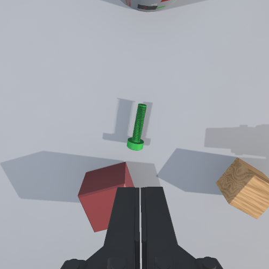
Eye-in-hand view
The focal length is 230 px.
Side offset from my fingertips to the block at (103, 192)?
Around 3.0 centimetres left.
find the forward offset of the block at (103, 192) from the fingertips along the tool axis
5.7 centimetres from the fingertips.
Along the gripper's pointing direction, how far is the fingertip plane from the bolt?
8.8 centimetres along the approach axis.
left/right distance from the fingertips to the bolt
From here, 0.3 centimetres left.
